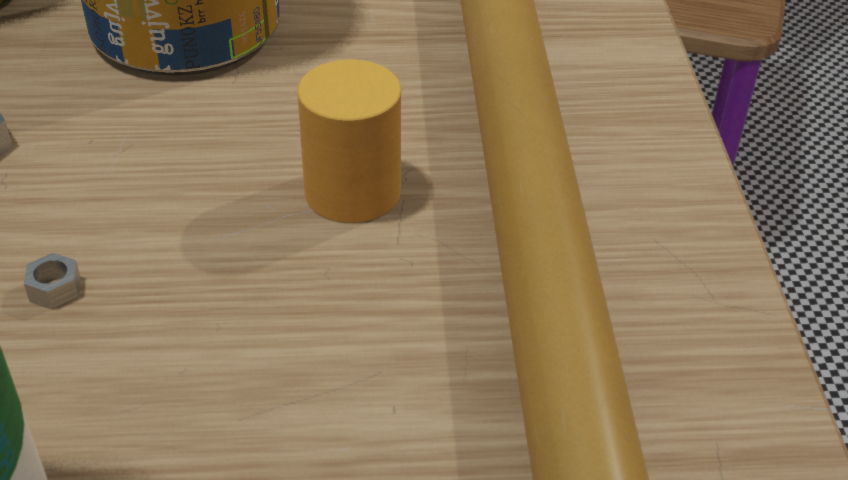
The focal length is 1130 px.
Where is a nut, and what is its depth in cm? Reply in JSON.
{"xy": [49, 272], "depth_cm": 30.5}
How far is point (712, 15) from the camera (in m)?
1.323
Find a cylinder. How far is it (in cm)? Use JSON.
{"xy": [350, 139], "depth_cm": 30.5}
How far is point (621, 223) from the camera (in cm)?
32.8
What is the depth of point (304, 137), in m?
0.314
